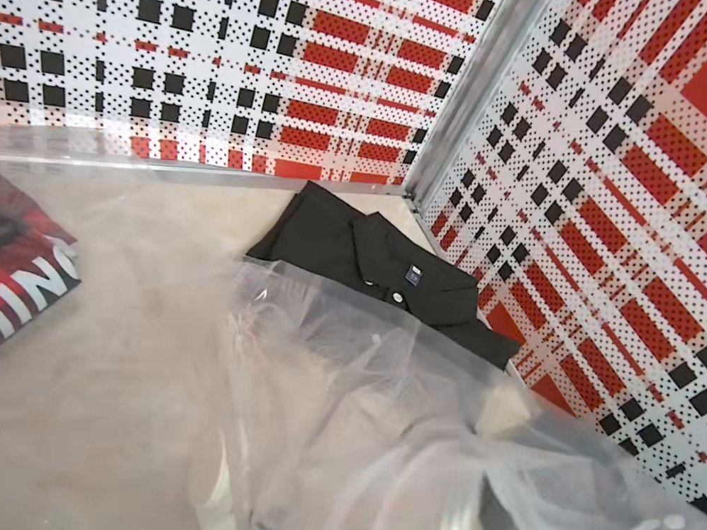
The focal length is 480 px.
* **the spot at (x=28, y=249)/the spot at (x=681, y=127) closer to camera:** the spot at (x=28, y=249)
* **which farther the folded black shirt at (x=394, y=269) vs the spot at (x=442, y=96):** the spot at (x=442, y=96)
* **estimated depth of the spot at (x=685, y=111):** 18.5 in
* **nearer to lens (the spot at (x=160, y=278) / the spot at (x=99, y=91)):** the spot at (x=160, y=278)
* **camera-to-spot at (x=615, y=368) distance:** 20.7 in
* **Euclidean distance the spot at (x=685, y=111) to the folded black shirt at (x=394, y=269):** 12.8 in
